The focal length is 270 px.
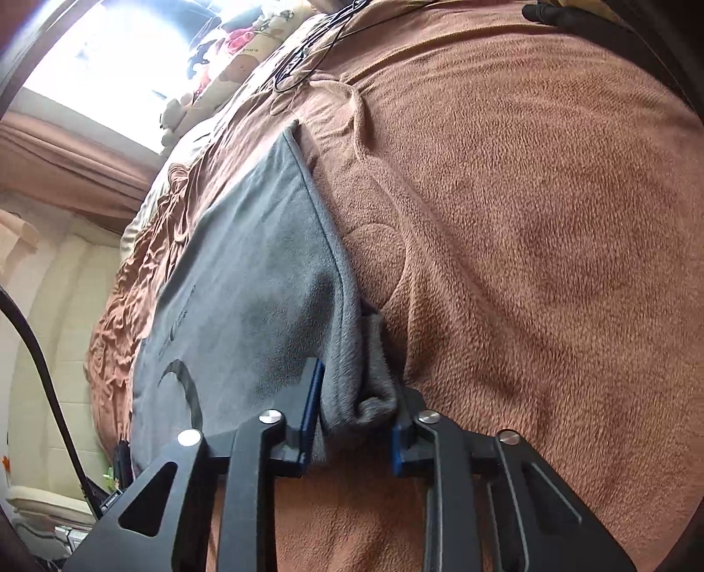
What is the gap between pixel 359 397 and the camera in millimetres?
108

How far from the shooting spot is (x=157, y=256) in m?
0.60

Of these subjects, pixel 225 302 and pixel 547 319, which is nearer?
pixel 547 319

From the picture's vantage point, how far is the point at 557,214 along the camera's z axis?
0.09 metres

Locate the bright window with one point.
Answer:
(101, 66)

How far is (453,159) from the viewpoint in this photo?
0.465ft

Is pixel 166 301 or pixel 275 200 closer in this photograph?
pixel 275 200

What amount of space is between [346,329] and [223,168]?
1.372 feet

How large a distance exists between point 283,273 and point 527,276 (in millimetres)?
142

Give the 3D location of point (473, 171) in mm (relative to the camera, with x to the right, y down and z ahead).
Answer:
(66, -67, 130)

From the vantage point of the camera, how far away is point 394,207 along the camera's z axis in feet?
0.50

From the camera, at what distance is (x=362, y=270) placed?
15.4 cm

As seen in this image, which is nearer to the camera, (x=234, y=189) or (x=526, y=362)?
(x=526, y=362)

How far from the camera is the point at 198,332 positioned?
256 mm

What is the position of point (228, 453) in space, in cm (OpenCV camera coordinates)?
(-3.5, 4.6, 6.5)

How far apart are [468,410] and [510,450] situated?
3.7cm

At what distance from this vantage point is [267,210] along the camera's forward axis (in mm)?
229

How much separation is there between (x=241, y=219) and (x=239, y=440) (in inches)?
9.77
